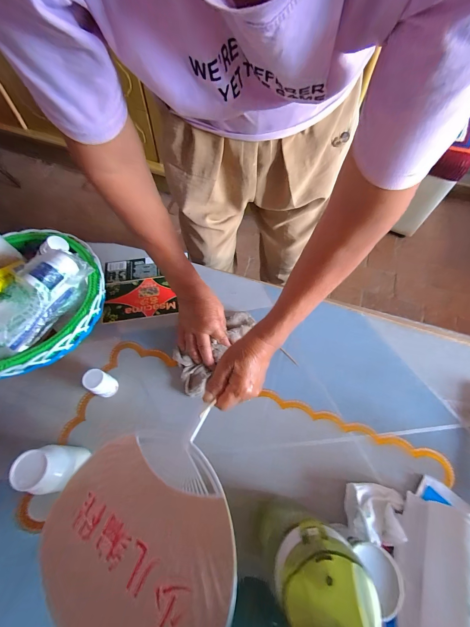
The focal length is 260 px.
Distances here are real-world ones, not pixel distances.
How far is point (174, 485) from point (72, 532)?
0.423 feet

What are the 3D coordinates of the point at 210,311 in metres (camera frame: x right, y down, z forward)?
(-0.040, -0.004, 0.430)

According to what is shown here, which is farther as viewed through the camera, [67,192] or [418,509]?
[67,192]

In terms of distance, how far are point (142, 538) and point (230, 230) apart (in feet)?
1.748

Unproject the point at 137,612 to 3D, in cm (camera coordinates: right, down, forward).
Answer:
(-9.1, 28.1, 24.7)

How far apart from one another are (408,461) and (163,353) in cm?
42.3

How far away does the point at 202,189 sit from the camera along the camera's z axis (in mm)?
501

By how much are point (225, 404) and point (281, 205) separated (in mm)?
398

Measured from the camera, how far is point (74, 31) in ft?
0.558

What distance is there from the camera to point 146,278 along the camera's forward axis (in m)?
0.544

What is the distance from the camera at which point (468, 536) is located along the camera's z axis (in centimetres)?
30.7

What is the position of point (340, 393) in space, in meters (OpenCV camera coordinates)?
(0.178, 0.134, 0.444)

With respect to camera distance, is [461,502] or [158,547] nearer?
[158,547]

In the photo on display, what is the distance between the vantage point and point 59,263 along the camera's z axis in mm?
375

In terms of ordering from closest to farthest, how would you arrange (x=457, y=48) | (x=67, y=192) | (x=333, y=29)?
1. (x=457, y=48)
2. (x=333, y=29)
3. (x=67, y=192)

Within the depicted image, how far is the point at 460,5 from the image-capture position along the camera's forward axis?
138 mm

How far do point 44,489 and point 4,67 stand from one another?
1784 millimetres

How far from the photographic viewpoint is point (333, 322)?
0.509m

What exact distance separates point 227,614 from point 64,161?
191.8 cm

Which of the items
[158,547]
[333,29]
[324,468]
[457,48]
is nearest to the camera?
[457,48]

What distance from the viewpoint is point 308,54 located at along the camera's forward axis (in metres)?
0.186

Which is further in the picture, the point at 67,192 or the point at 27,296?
the point at 67,192

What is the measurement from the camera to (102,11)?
0.172m
